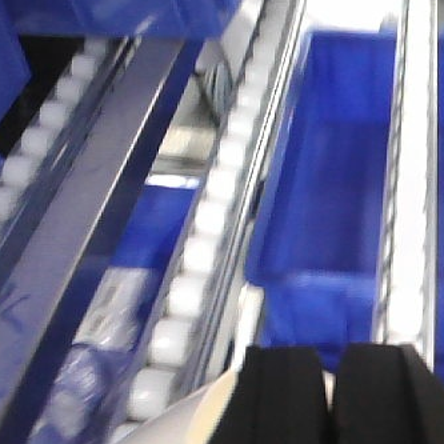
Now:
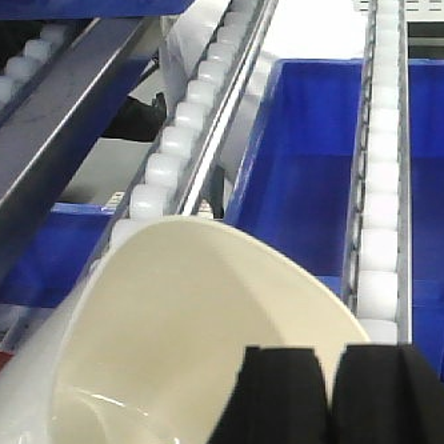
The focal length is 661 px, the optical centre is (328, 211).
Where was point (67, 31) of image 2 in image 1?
[110, 39]
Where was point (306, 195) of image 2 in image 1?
[333, 166]
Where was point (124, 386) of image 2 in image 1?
out of view
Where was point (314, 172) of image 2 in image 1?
[341, 141]
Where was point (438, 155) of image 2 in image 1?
out of view
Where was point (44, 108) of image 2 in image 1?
[101, 154]
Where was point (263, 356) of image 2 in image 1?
on the gripper
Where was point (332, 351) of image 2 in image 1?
out of view
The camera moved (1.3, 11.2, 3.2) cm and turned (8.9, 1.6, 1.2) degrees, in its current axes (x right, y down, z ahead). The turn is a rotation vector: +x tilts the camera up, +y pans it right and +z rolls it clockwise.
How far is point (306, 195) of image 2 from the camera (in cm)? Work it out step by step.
In image 1: (333, 166)
Lens distortion: small
Corrected for the turn = (333, 166) rotated by (-8.9, -1.6, -1.2) degrees = (315, 269)
Shift in y = 269 - 195 = 74 px
Pixels from centre = 269 - 211 = 58 px
Depth = (focal length * move down - pixels from centre * move ahead) / shift = (661 * 11.2 - 58 * 3.2) / 74 = (7403.2 - 185.6) / 74 = 7217.6 / 74 = 97.5 cm
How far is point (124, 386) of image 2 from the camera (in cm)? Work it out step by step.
In image 1: out of view, so can't triangulate
Depth: about 25.2 cm
